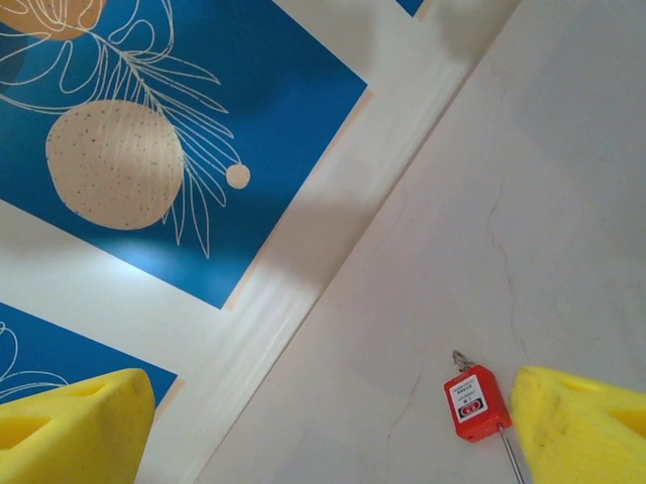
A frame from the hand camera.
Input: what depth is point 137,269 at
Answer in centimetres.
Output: 56.6
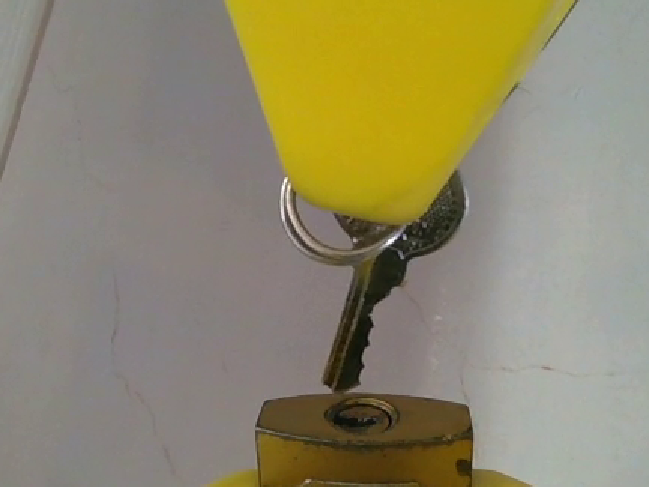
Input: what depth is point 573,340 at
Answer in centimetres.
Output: 21.5
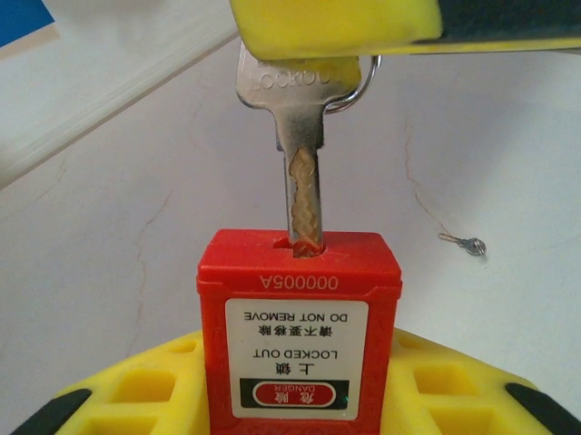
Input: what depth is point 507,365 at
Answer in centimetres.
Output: 21.7
